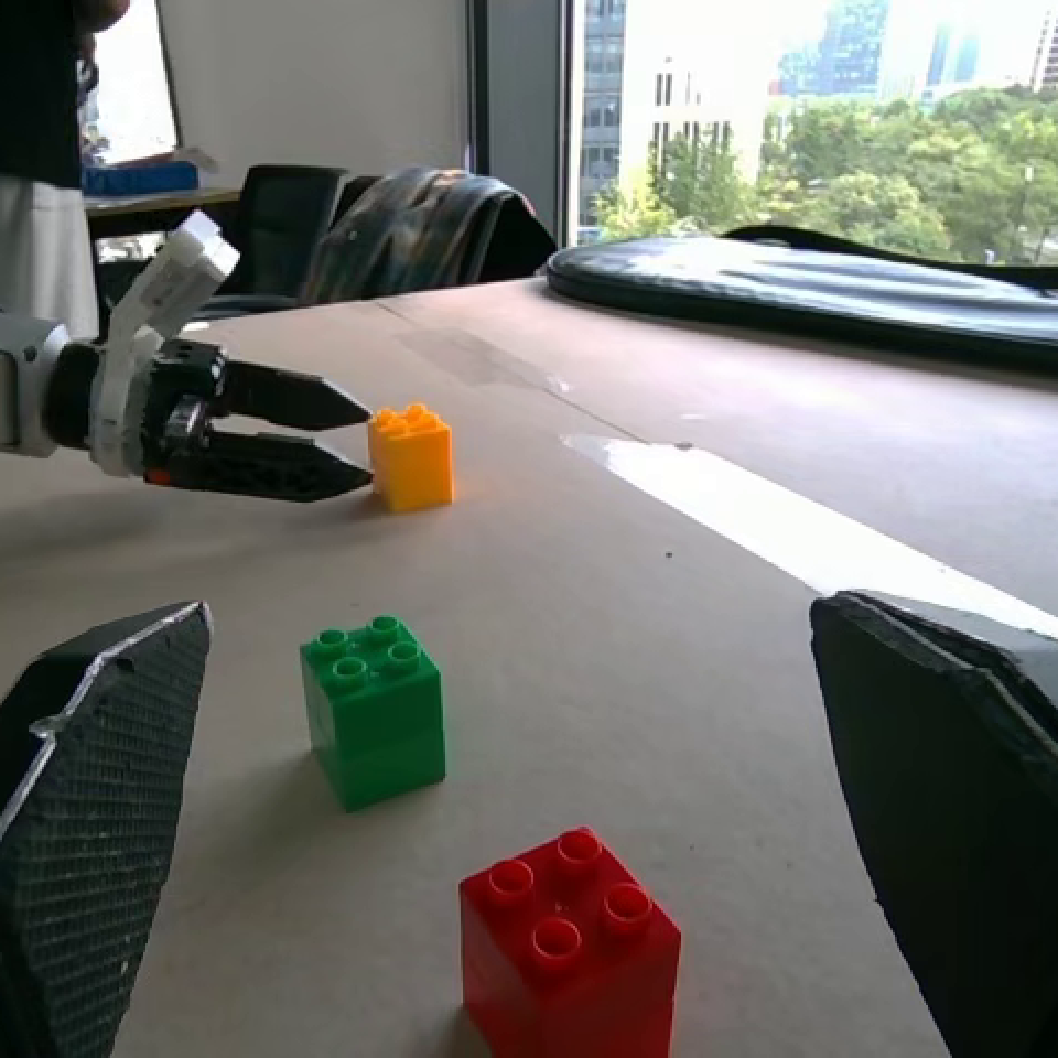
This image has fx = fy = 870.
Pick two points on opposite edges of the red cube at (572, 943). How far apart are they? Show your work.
Physical span ≈ 4.1 cm
Endpoints: (463, 943), (679, 943)
Apparent span = 679 - 463 = 216 px
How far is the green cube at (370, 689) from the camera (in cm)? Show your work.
Physical span ≈ 4.5 cm
Endpoints: (356, 632), (397, 792)
Apparent span = sqrt((397 - 356)^2 + (792 - 632)^2) = 165 px
Depth = focal length * physical span / apparent span = 870 * 4.5 / 165 = 23.7 cm
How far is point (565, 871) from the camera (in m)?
0.17
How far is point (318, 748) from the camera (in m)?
0.25
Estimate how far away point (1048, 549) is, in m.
0.33
